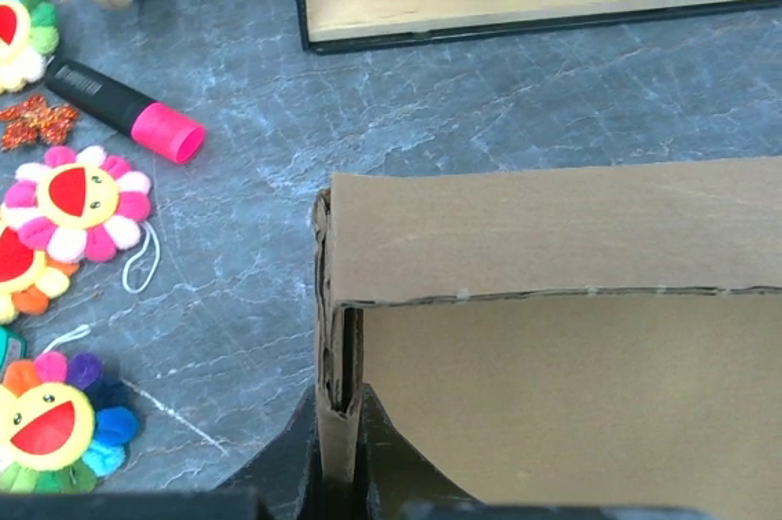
Q: The pink marker and the paper box near (566, 332): which of them is farther from the lens?
A: The pink marker.
Q: I'm about to grab the pink marker. How wide is it in centimeters?
A: Around 2.5 cm.
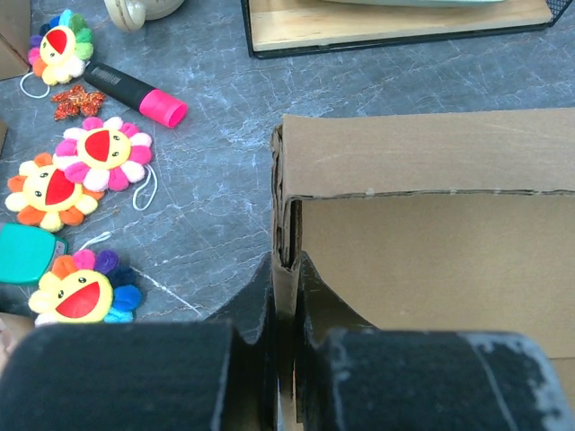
Q: The paper box near (462, 251) and the beige mug: which of them is farther from the lens?
A: The beige mug.
